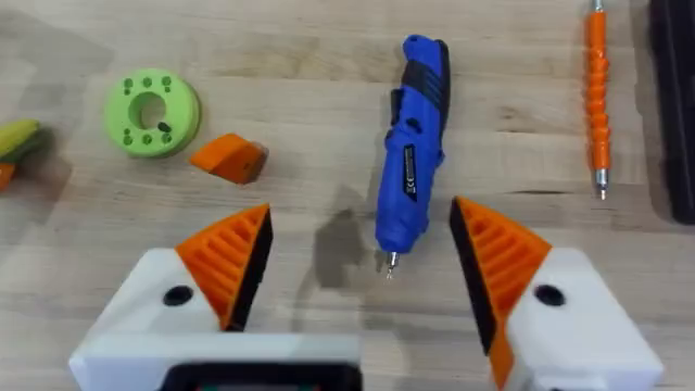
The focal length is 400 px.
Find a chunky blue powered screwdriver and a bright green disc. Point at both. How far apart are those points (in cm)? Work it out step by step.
Chunky blue powered screwdriver: at (420, 97), depth ~ 36.2 cm
Bright green disc: at (155, 141), depth ~ 38.4 cm
Offset in the image plane ~ 25.5 cm
Depth offset = 38.4 - 36.2 = 2.2 cm
Straight-line distance = sqrt(offset in the image plane**2 + depth offset**2) = sqrt(25.5**2 + 2.2**2) = 25.6 cm
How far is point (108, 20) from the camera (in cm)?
42.2
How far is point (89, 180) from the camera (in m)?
0.40
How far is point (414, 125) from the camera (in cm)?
36.0
